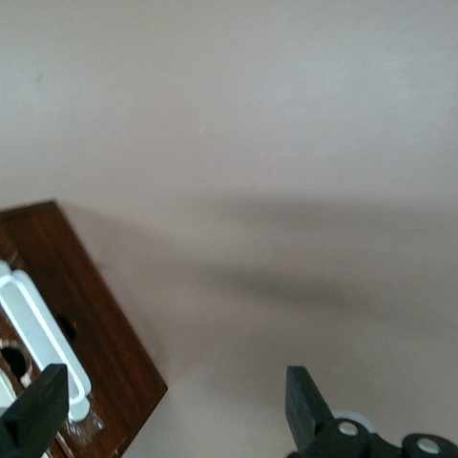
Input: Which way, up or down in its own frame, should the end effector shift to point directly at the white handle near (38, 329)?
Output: down
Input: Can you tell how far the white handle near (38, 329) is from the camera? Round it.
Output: 42 cm
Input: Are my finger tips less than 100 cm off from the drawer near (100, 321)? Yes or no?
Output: yes
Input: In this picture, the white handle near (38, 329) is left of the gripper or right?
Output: left
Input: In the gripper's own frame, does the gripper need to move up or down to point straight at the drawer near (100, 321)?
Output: down
